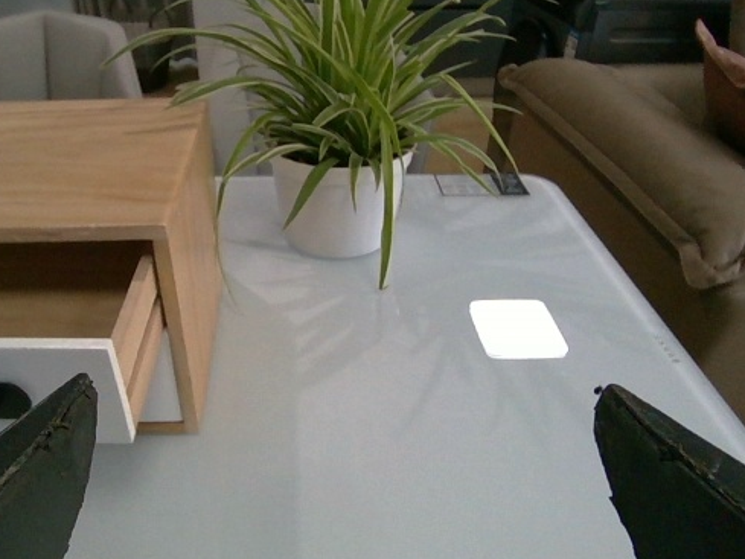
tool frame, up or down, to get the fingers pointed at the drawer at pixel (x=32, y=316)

down

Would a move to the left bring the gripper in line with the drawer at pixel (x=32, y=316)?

yes

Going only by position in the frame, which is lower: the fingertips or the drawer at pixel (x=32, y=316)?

the fingertips

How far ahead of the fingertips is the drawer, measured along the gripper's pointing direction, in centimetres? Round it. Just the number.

30

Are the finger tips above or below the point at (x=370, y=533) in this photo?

above

